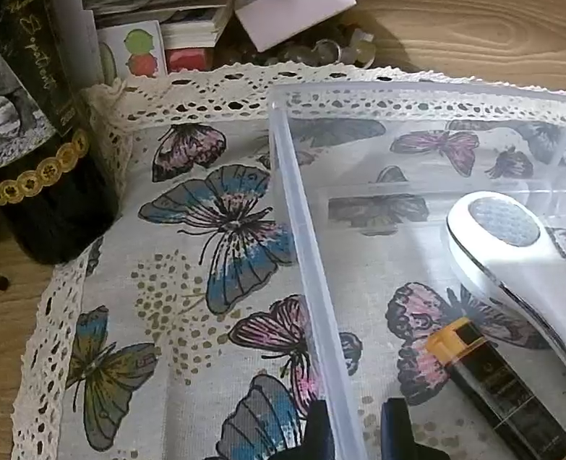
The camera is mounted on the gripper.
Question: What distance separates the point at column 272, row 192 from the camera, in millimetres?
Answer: 242 millimetres

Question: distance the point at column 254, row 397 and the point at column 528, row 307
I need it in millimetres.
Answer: 116 millimetres

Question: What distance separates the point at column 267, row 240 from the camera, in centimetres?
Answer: 21.9 centimetres

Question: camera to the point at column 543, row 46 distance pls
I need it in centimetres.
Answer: 34.4 centimetres

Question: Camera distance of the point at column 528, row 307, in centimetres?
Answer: 15.8 centimetres

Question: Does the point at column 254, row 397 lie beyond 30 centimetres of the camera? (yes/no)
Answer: No

